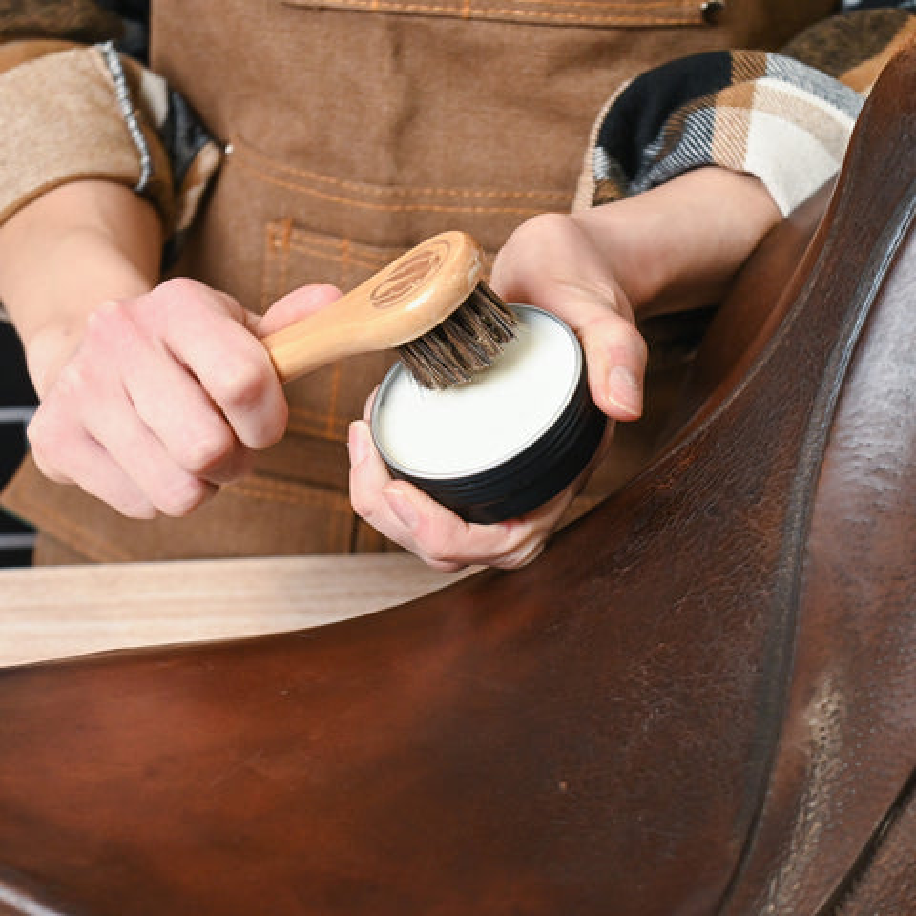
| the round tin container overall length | 3.2 inches. |
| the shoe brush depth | 26.0 inches. |
